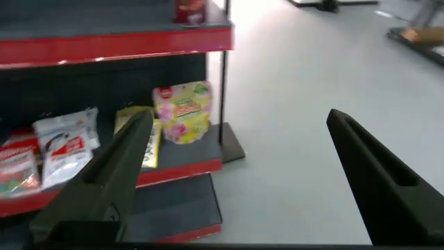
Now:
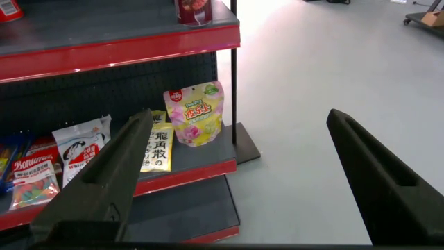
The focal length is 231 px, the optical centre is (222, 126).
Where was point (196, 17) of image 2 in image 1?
[191, 17]
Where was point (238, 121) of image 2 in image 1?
[225, 121]
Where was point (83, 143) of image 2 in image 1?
[67, 135]
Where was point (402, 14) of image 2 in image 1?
[386, 26]
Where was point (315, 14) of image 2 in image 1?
[305, 19]
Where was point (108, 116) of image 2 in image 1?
[94, 109]
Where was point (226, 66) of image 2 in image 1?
[215, 65]
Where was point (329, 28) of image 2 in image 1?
[317, 35]
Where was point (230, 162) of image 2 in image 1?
[216, 161]
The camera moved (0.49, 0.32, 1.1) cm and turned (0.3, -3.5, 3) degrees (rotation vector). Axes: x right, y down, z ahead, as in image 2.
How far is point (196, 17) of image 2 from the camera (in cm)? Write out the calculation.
Match in image 1: (191, 17)
Lens distortion: small
Corrected for the turn = (191, 17) rotated by (-0.3, 3.5, -3) degrees = (200, 21)
Shift in x = 200 - 196 = 4 px, too small to triangulate
Depth ~ 39.4 cm
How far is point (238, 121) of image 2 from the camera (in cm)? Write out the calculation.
Match in image 1: (225, 121)
Lens distortion: small
Corrected for the turn = (225, 121) rotated by (-0.3, 3.5, -3) degrees = (239, 122)
Shift in x = 239 - 238 = 1 px, too small to triangulate
Depth ~ 151.2 cm
